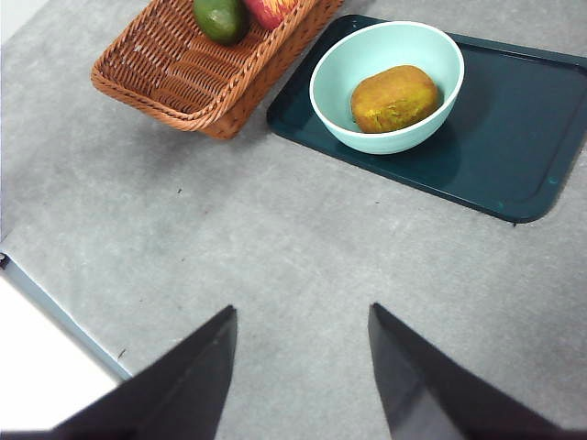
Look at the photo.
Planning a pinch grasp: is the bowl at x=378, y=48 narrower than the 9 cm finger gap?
No.
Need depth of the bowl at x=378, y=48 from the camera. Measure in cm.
37
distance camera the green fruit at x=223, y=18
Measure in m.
0.43
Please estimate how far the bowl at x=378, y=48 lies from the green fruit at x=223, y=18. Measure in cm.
17
